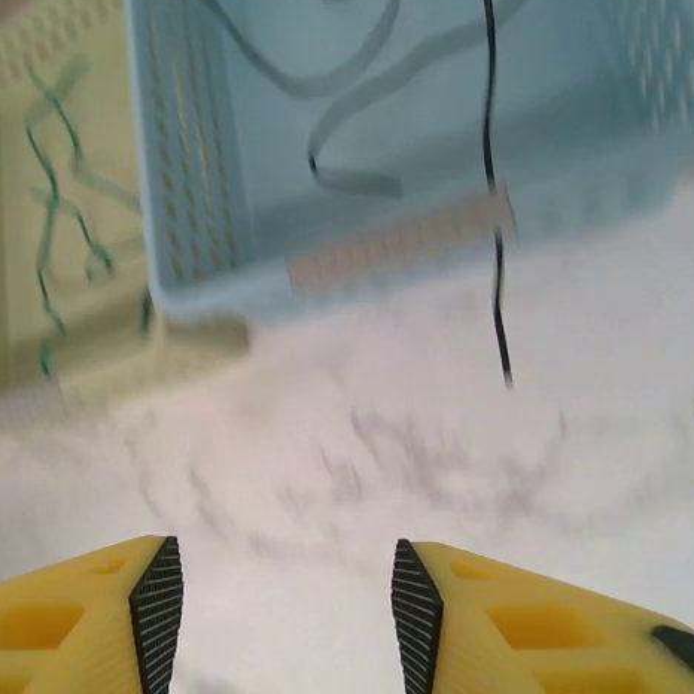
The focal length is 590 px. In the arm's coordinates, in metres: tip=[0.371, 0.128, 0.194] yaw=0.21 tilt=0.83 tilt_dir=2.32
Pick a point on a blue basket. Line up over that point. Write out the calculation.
Blue basket: at (617, 84)
Where the gripper would land: (498, 513)
Offset right in the picture ≈ 0.065 m
Offset up in the picture ≈ 0.178 m
Picture right, in the arm's axes = (cos(yaw), sin(yaw)) = (cos(0.21), sin(0.21)) = (0.978, 0.208)
Picture up, in the arm's axes = (-sin(yaw), cos(yaw)) = (-0.208, 0.978)
Move = offset right × picture right + offset up × picture up = 0.065 × (0.978, 0.208) + 0.178 × (-0.208, 0.978) = (0.027, 0.188) m
Goal = tip + move = (0.371, 0.128) + (0.027, 0.188) = (0.398, 0.316) m
Length of the move = √(0.027² + 0.188²) = 0.190 m
Lined up before the move (within 0.02 m)? 0.190 ≥ 0.02, so no
